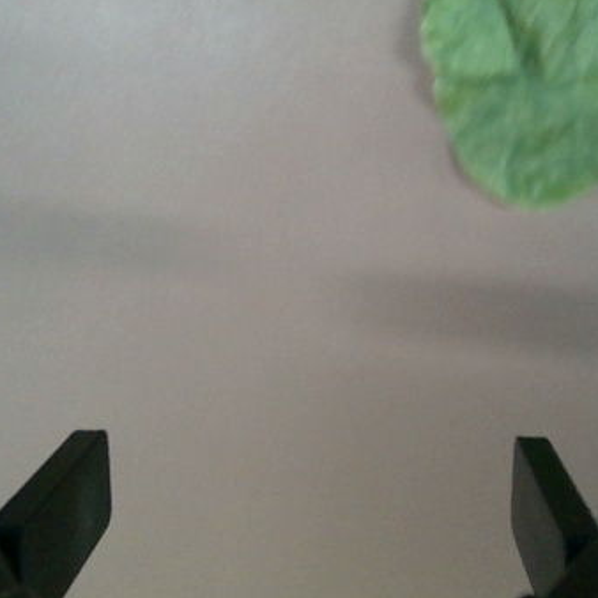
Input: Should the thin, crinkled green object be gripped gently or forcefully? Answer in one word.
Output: Gently
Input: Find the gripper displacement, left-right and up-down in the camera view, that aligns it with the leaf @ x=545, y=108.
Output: Right by 10.3cm and up by 9.7cm
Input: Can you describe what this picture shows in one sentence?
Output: A crinkled green, leaf-like object lies at the top right of a plain greyish surface, with two dark gripper fingers reaching in from the bottom corners.
